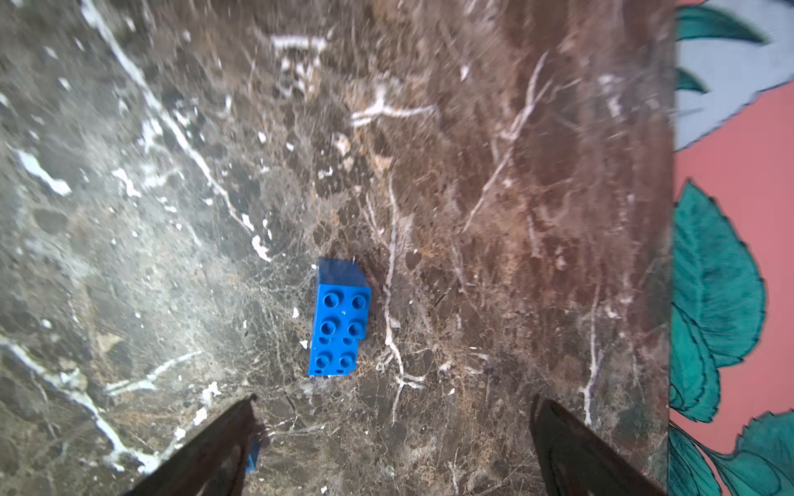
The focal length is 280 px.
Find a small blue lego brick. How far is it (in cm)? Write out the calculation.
Location: (343, 288)
Edges: (314, 316), (366, 321)
Size in the image = sqrt((366 - 314)^2 + (321 - 316)^2) = 52 px
Actual size: about 3.2 cm
Depth = focal length * actual size / size in the image = 280 * 3.2 / 52 = 17.2 cm
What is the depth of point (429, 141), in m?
0.243
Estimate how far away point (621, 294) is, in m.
0.340
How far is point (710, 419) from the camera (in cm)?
39.9
